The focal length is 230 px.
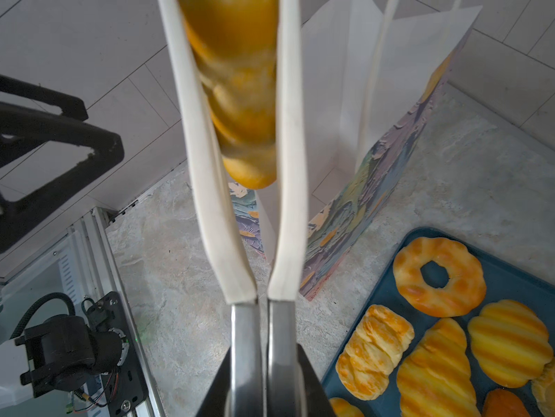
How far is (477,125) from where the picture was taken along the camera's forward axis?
0.43m

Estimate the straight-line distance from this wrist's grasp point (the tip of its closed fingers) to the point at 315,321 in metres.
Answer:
0.30

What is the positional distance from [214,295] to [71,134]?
343mm

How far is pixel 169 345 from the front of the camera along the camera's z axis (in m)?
0.39

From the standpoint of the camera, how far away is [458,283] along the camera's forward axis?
32.2 cm

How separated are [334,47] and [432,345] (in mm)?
337

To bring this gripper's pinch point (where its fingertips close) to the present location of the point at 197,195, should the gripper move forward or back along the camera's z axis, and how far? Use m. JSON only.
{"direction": "back", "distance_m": 0.028}

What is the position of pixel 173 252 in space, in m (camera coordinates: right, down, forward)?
(-0.211, 0.084, 0.453)

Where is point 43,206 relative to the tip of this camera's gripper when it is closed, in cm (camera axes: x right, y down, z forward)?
(-11.3, -5.8, 2.2)

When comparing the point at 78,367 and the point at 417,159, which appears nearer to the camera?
the point at 78,367

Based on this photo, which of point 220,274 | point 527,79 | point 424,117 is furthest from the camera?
point 527,79

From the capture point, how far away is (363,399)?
11.19 inches

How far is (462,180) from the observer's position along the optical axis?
400 millimetres

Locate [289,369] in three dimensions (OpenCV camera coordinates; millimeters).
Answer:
(3, 40, 60)

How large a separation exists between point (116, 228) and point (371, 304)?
0.53m

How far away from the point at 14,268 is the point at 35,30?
514 mm

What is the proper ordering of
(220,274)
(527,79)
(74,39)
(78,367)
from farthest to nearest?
1. (527,79)
2. (74,39)
3. (78,367)
4. (220,274)

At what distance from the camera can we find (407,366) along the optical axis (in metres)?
0.29

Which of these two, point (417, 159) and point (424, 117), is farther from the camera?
point (417, 159)

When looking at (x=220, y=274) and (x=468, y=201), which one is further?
(x=468, y=201)

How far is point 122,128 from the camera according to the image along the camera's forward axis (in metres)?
0.46

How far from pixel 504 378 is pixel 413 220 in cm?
20.2

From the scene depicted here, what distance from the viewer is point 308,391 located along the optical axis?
6.1 centimetres

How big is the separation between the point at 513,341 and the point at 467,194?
199mm

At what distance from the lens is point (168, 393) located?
0.36 metres

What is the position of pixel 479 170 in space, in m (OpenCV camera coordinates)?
(0.318, -0.054, 0.402)

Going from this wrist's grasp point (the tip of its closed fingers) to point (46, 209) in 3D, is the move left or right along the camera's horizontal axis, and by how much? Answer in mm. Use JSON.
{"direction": "left", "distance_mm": 113}
